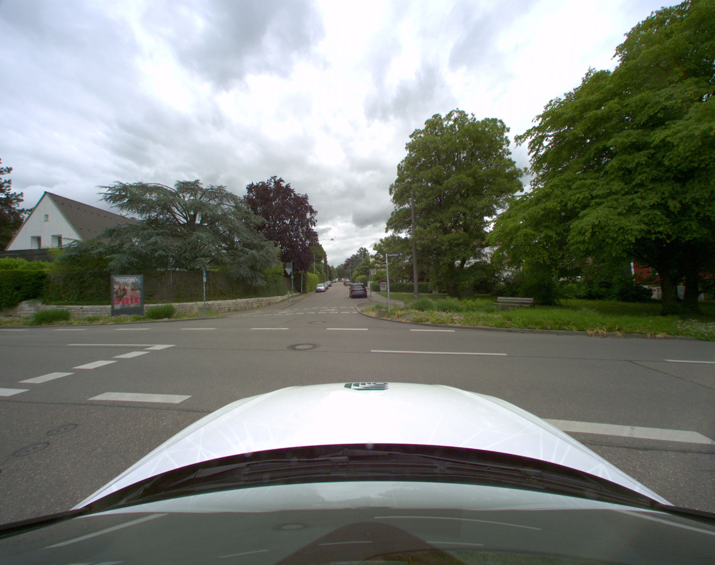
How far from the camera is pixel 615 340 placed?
7.57 m

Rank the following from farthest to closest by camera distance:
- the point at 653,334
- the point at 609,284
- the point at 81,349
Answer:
the point at 609,284
the point at 653,334
the point at 81,349

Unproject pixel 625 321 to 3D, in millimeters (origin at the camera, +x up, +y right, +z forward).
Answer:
(-1360, 8887, 9029)

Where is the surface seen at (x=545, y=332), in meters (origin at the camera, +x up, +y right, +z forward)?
(-1.65, 5.96, 8.72)

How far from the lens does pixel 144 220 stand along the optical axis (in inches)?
845

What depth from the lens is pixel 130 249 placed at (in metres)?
17.1

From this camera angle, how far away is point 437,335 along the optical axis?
8240mm

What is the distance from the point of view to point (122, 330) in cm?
1100

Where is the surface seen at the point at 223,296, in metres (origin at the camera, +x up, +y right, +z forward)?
(-1.25, -11.16, 21.48)

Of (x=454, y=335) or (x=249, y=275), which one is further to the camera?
(x=249, y=275)

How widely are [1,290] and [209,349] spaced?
20.5m

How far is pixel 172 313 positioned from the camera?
15.0m

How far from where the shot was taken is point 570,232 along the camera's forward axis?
11.5 meters

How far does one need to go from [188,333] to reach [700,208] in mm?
17936

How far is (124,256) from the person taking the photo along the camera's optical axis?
55.5ft

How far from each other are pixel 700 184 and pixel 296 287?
1634 inches

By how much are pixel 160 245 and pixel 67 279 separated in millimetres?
6397

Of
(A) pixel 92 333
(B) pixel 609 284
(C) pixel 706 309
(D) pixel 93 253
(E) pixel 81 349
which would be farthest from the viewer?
(B) pixel 609 284

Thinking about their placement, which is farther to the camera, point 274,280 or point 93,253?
point 274,280

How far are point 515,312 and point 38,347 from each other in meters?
15.2

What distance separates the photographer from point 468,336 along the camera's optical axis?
814cm

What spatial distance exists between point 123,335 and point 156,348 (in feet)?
13.1

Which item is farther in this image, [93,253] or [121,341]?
[93,253]
